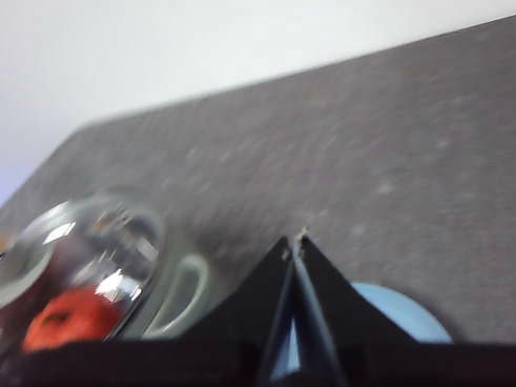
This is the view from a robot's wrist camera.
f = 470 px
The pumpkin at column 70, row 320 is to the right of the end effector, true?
No
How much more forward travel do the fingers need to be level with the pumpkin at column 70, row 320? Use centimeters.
Approx. 20.7 centimeters
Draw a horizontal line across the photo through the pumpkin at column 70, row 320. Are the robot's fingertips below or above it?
Above
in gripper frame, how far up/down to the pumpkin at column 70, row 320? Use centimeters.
Down 19.8 centimeters
